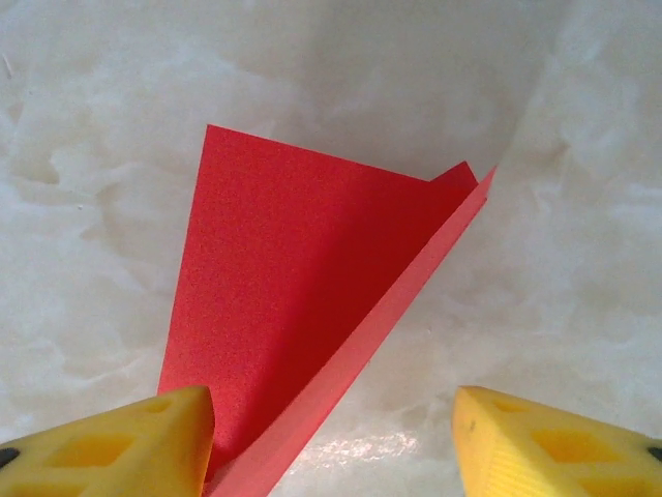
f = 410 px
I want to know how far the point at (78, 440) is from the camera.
about 6.8 centimetres

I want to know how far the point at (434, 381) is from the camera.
about 13.0 centimetres

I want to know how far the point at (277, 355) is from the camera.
about 11.6 centimetres

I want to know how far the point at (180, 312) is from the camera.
about 12.2 centimetres

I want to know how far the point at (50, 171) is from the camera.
about 12.0 centimetres

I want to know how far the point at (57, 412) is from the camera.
about 12.7 centimetres

